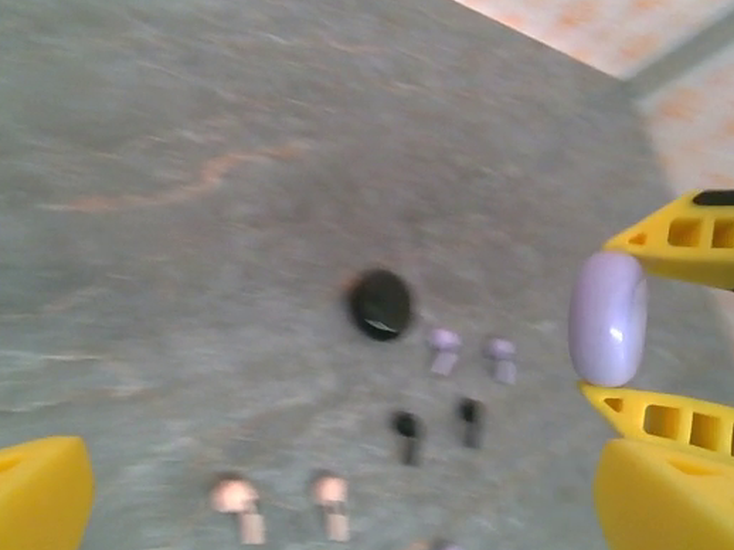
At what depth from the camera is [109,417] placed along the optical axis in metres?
0.261

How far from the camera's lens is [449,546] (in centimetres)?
35.0

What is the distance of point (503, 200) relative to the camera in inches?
20.50

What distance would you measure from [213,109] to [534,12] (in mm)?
495

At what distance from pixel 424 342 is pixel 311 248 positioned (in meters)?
0.106

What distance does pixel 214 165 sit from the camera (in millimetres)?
346

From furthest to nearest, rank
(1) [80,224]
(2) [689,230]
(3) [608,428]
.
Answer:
(3) [608,428]
(1) [80,224]
(2) [689,230]

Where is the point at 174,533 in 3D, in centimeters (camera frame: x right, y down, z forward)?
(-9.1, 12.2, 26.1)

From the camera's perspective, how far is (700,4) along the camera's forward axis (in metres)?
0.726

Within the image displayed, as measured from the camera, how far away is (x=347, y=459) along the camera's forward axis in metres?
0.330

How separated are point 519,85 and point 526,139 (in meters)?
0.078

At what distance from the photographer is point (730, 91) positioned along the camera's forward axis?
0.762 metres

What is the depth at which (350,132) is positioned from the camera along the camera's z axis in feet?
1.415

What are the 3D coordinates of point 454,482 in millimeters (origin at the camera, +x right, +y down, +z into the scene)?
(56, 135, 370)

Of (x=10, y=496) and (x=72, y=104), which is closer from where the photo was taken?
(x=10, y=496)

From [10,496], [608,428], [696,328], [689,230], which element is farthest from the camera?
[696,328]

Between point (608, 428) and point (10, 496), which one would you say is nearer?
point (10, 496)

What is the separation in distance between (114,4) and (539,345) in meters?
0.406

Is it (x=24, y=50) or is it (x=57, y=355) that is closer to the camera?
(x=57, y=355)

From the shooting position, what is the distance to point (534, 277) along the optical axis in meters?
0.505

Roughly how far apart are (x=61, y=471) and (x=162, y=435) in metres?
0.202

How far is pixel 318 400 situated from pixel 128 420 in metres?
0.109

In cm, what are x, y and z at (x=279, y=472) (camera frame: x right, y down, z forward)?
(-4.7, 10.7, 30.2)
